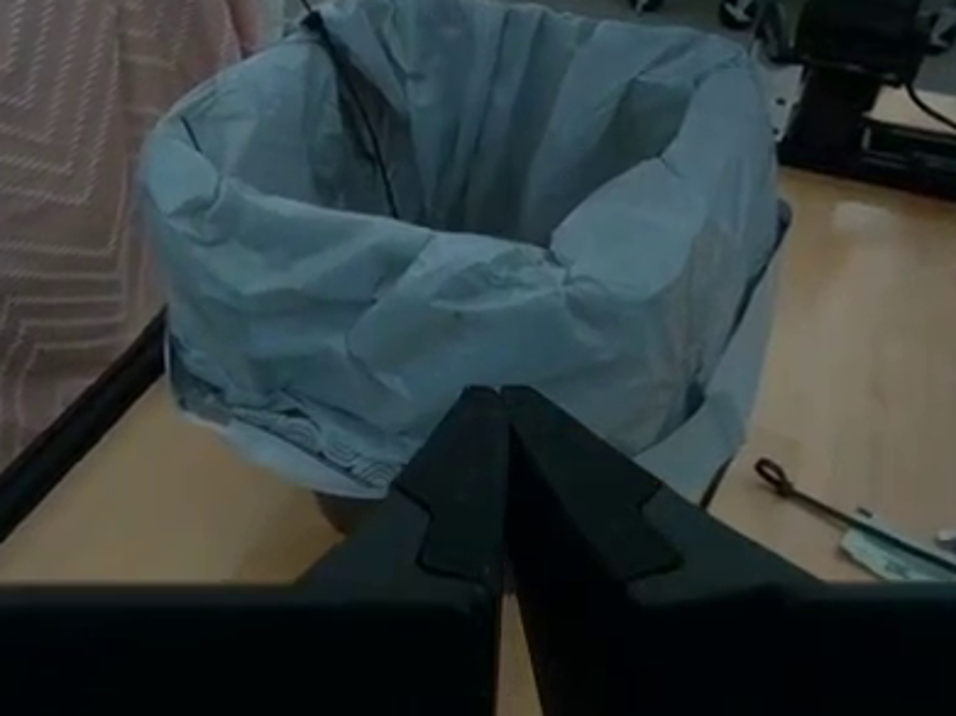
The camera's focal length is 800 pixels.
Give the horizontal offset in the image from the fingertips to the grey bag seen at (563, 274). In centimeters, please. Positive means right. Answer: +2.3
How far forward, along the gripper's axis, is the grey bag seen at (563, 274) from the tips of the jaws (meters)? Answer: 0.103
